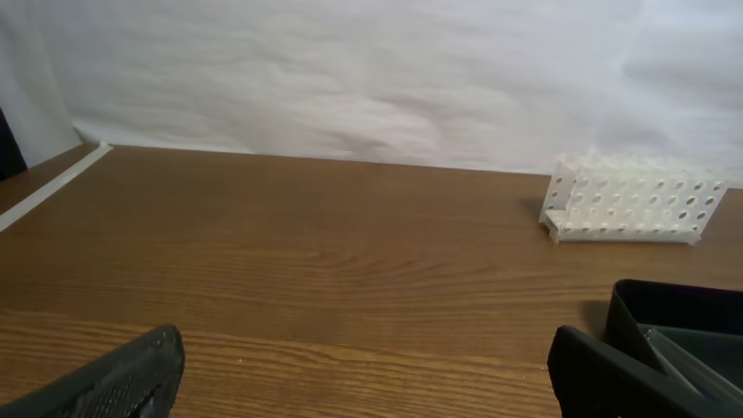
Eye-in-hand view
If you had to point to where the pale strip is, would you point left or right of centre?
[A] right
[B] left
Answer:
B
Is the horizontal gap from the pale strip to the right edge bigger than half the image width?
[A] yes
[B] no
Answer:
A
Viewed in portrait after a clockwise quarter-turn, does the rack near (630, 200) lie toward the top or bottom?
[A] top
[B] bottom
Answer:
B
